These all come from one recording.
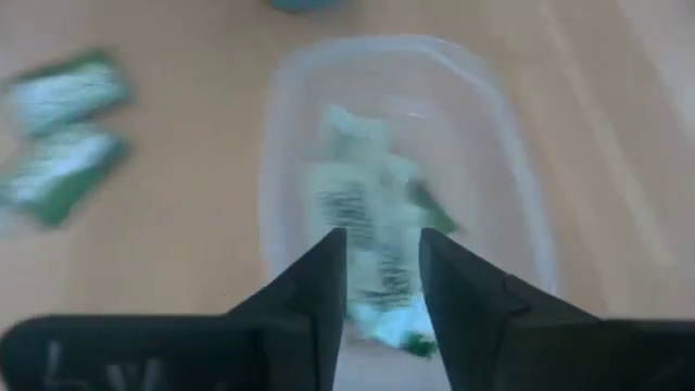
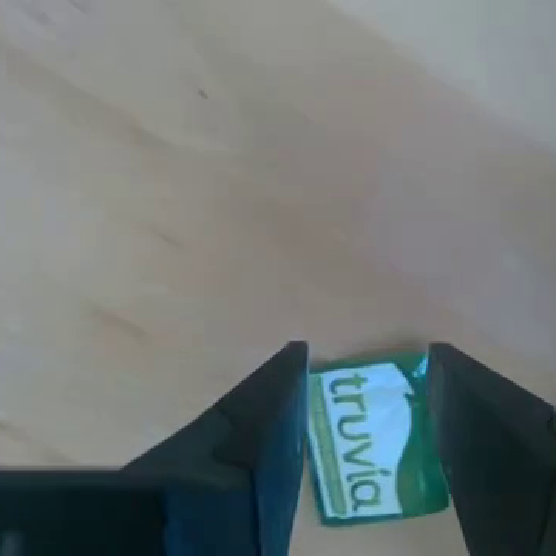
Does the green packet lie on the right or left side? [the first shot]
left
